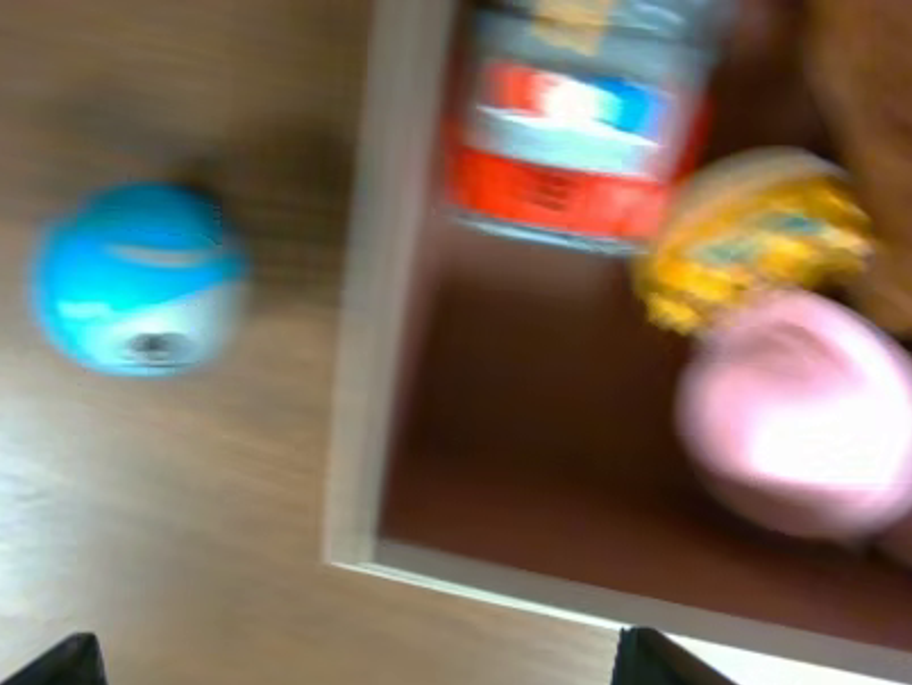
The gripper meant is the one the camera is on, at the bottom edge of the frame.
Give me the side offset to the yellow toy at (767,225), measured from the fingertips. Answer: right 0.096 m
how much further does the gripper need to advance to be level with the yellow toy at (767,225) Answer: 0.106 m
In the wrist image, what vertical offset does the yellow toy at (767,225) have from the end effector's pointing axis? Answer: up 0.035 m
